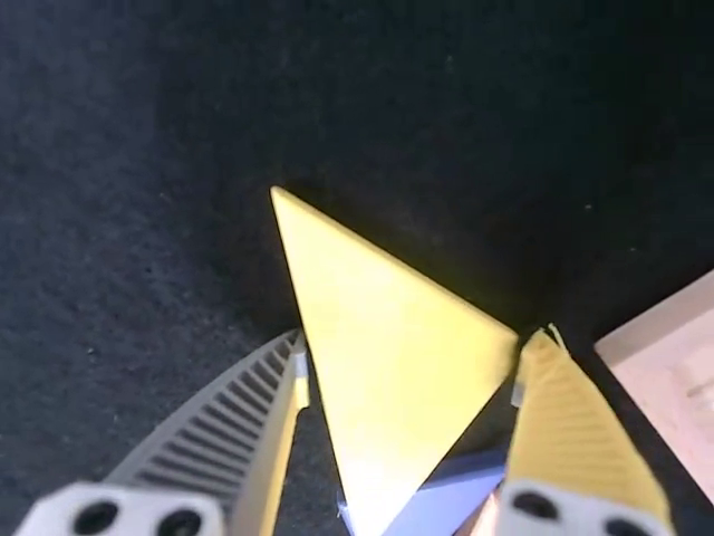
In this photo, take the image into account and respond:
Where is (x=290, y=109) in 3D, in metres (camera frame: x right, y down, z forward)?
(-0.012, -0.030, 0.095)

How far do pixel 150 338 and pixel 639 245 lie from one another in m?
0.114

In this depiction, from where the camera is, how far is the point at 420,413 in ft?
0.413

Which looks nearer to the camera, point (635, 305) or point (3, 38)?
point (3, 38)

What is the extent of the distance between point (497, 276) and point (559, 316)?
0.021 meters

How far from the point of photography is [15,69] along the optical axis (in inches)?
3.54

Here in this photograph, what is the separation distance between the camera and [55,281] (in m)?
0.111

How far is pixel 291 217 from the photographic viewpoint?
106 millimetres

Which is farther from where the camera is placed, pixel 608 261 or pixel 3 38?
pixel 608 261

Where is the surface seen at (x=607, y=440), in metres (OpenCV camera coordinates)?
(0.045, 0.030, 0.090)

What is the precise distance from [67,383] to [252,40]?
92mm

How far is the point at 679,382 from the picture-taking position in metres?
0.124

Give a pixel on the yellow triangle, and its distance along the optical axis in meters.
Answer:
(384, 370), 0.121 meters

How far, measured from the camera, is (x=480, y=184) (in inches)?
4.13

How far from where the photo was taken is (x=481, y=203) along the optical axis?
107 mm

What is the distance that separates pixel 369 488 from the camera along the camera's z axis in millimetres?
136

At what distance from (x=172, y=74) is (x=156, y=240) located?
0.113 feet
